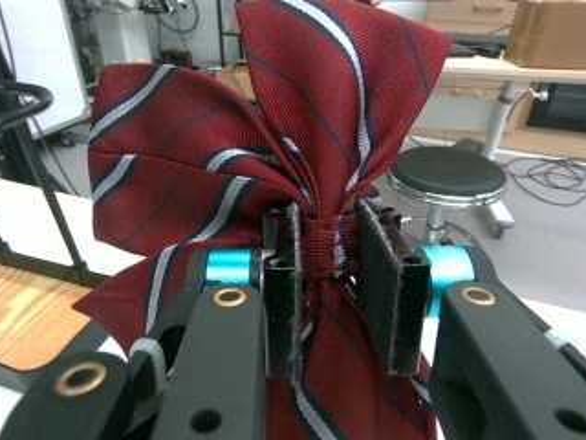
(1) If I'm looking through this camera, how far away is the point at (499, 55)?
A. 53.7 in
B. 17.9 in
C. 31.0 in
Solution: A
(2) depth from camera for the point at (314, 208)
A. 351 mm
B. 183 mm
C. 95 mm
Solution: C
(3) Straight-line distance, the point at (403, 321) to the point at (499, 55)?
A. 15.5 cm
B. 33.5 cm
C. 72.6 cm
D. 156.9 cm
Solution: D
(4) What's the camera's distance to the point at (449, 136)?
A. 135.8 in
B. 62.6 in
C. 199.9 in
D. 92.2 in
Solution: D
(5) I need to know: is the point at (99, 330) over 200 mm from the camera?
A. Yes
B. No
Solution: A
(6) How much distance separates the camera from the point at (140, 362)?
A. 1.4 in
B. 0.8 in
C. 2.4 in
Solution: C
